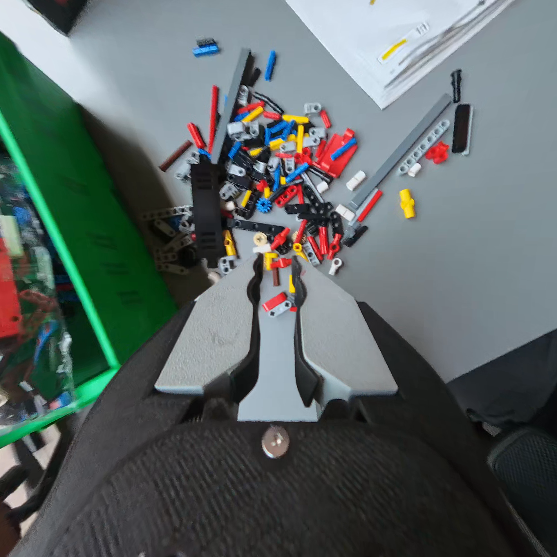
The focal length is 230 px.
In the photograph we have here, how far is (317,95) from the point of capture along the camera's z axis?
214 millimetres

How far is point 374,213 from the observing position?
0.694 feet

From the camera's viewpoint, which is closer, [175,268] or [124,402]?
[124,402]

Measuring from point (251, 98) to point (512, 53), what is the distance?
0.222 metres

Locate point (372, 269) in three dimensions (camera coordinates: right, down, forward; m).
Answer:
(0.086, -0.008, 0.213)

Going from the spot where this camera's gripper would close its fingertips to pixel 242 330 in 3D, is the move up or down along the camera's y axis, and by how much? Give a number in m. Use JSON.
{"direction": "down", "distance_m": 0.033}

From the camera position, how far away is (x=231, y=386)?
0.068 metres

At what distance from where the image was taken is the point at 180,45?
228 mm

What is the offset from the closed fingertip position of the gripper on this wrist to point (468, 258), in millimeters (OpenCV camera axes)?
(166, -3, 51)

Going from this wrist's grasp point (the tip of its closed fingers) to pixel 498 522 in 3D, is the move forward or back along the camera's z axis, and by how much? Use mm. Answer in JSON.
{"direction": "back", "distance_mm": 110}

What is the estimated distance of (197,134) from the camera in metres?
0.222

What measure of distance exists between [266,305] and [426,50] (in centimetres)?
25.6

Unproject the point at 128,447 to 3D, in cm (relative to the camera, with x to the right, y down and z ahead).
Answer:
(-3.3, 3.8, 5.2)

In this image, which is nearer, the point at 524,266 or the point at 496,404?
the point at 524,266

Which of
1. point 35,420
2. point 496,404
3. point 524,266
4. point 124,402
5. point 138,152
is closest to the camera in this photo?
point 124,402

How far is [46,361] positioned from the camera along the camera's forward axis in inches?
7.46

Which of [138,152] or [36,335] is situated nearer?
[36,335]

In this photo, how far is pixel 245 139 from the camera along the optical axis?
0.213 m

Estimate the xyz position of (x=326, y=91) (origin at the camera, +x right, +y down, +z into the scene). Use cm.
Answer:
(4.4, -17.0, 21.3)

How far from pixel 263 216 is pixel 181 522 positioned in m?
0.208

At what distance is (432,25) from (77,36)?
33.9 cm

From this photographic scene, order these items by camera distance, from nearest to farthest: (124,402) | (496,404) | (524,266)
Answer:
(124,402) → (524,266) → (496,404)

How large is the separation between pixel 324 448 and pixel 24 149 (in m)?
0.217

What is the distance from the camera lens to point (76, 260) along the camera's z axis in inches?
5.37

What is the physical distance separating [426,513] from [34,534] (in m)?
0.069

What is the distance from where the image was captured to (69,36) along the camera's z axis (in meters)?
0.241

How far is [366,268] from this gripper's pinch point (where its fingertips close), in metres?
0.101
